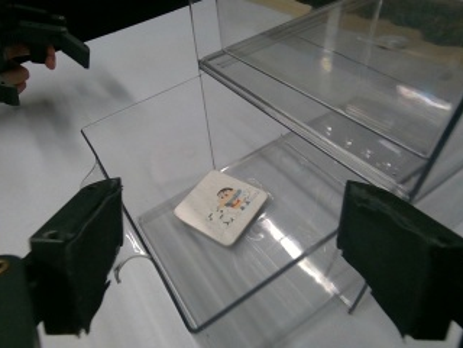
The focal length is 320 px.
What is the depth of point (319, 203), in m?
0.254
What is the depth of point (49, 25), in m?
0.357
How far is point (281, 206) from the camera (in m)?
0.258
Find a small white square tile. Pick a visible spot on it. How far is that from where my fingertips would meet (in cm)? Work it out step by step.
Where the fingertips would meet: at (224, 192), depth ≈ 11.2 cm
Small white square tile: at (222, 205), depth ≈ 25.7 cm
Forward = object depth - fingertip depth = 25.7 - 11.2 = 14.5 cm
Right of the fingertips ≈ 1.0 cm
Down from the fingertips ≈ 1.9 cm
Total distance = √(forward² + right² + down²) = √(14.5² + 1.0² + 1.9²) = 14.7 cm
